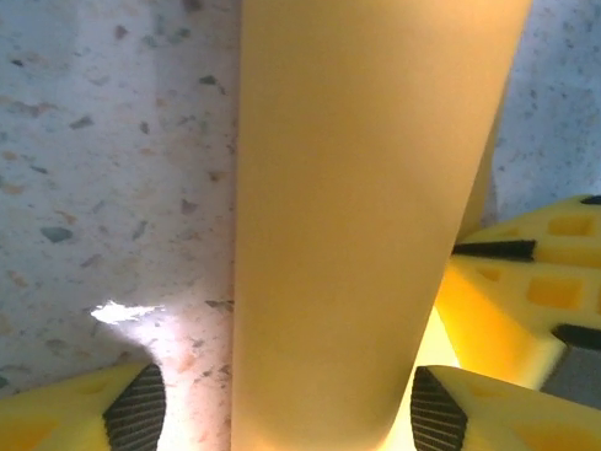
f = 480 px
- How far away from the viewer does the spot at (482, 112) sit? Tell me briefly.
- About 2.8 in from the camera.
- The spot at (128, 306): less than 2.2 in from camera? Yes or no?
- no
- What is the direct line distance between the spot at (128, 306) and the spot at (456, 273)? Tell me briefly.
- About 3.0 in apart.
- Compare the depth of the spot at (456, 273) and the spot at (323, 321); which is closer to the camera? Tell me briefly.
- The spot at (323, 321).
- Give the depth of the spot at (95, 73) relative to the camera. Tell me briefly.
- Estimated at 2.6 in.
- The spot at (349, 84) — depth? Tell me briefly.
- 2.5 in.
